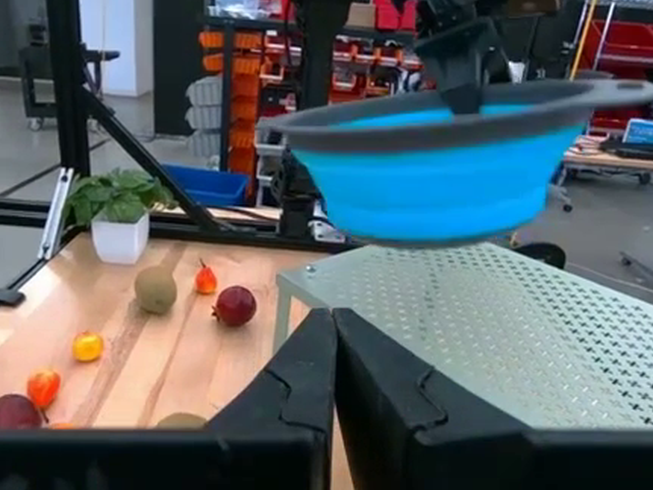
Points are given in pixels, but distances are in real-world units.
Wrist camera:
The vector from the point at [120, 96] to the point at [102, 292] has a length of 5221 mm.
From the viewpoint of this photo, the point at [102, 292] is 621 mm away.
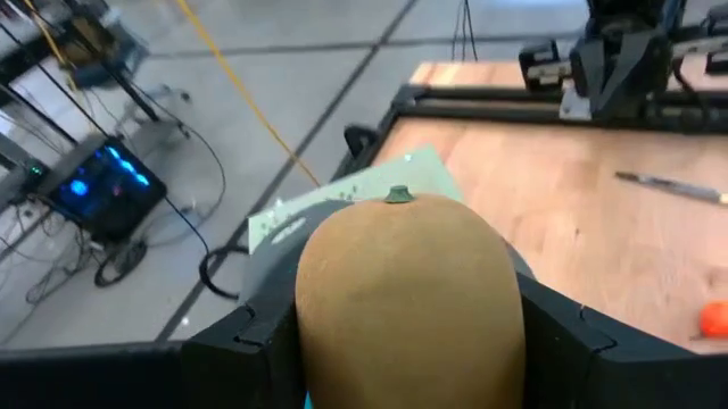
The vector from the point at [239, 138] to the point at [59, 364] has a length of 2732 mm.
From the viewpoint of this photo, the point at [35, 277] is 2233 mm away.
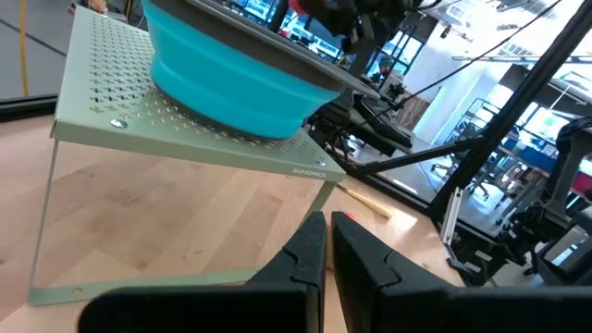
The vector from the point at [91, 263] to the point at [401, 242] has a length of 510 mm.
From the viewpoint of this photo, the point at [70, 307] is 225 mm away.
